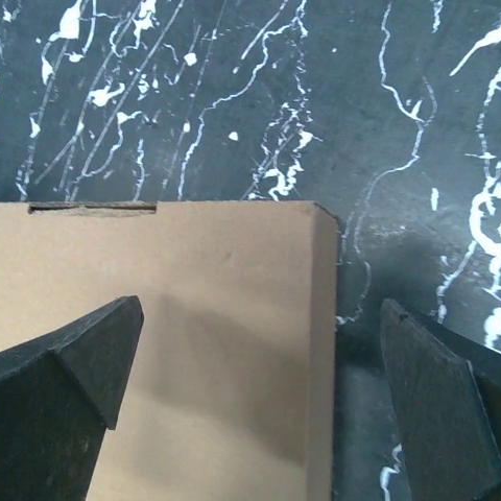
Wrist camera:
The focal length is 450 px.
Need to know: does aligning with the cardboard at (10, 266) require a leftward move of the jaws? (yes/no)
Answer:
Yes.
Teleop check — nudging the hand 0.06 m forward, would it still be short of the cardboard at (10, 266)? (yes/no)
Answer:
No.
